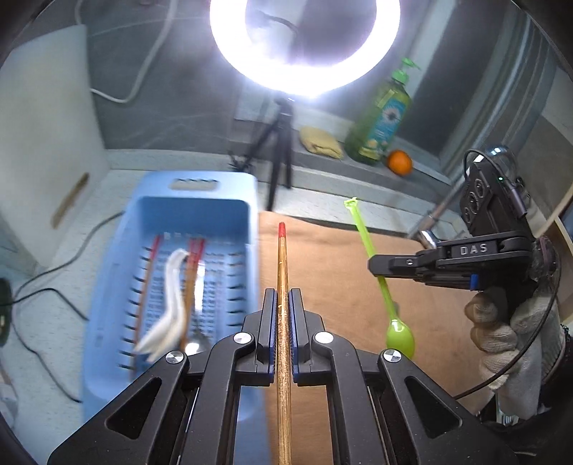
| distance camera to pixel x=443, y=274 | 13.6 centimetres |
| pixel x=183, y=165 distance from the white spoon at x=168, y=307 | 30.4 centimetres |
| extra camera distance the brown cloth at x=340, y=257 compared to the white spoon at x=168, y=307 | 10.0 centimetres |
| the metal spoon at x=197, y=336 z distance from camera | 22.1 centimetres |
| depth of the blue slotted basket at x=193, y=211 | 28.0 centimetres |
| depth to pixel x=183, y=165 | 40.5 centimetres |
